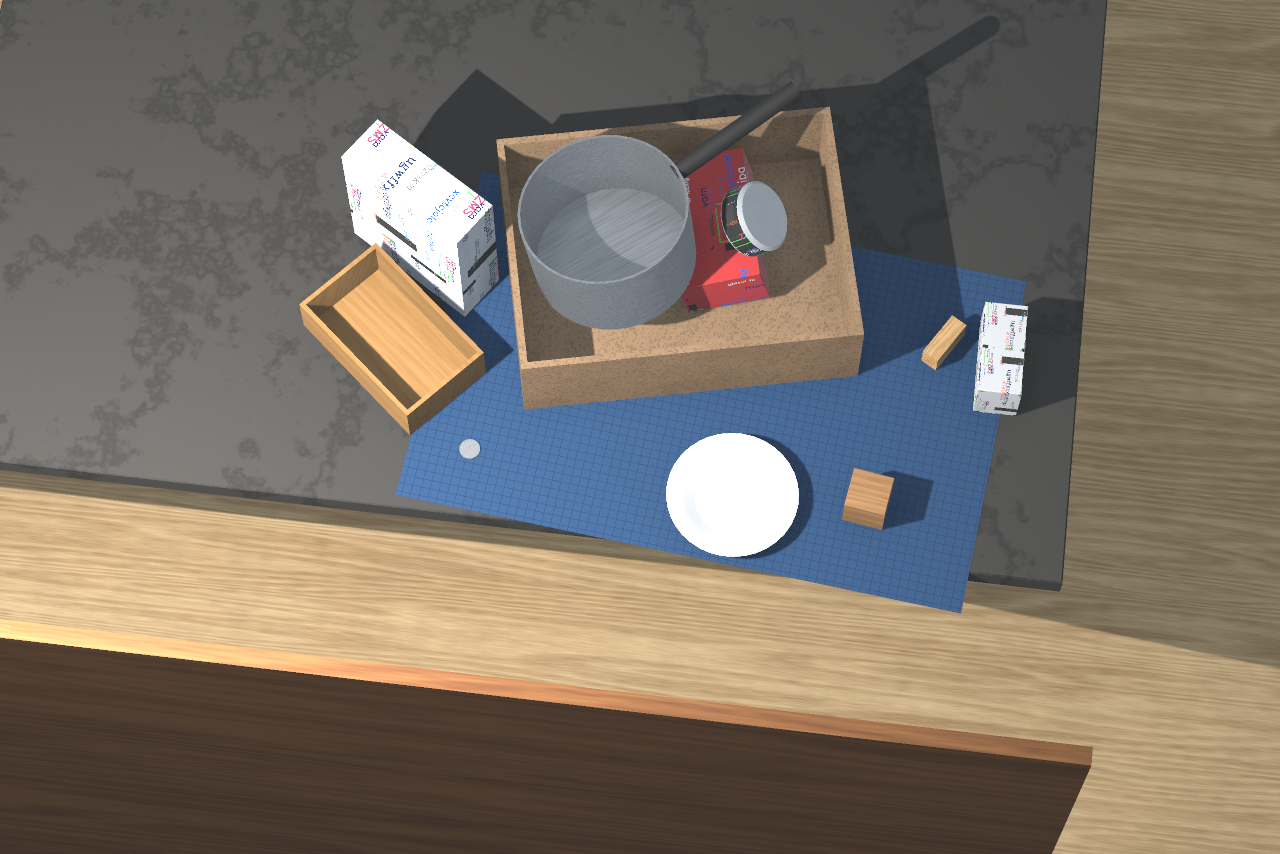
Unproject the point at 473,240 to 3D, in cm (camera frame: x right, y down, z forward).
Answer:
(-19.3, -21.6, 383.6)

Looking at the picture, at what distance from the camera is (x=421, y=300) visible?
12.940 feet

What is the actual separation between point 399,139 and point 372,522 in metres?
0.865

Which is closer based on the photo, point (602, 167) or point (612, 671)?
point (602, 167)

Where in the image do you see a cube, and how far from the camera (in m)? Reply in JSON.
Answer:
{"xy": [868, 498], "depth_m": 3.844}

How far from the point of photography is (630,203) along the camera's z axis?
396.2cm

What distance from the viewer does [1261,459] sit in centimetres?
460.9

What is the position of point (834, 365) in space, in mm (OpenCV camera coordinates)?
(230, -73, 3919)

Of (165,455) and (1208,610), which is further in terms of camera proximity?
(1208,610)

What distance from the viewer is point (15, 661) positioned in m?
3.521

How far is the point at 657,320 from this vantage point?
13.055 ft

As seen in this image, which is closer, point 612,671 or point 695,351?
point 695,351

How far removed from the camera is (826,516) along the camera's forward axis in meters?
3.887

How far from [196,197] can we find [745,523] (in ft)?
2.591

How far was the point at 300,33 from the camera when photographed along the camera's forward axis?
4.132 metres

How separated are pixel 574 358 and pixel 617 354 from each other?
5.0 cm

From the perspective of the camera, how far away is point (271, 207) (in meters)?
4.039

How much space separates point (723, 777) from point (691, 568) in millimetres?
964

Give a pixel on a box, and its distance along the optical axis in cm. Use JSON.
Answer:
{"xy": [1000, 358], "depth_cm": 389.4}
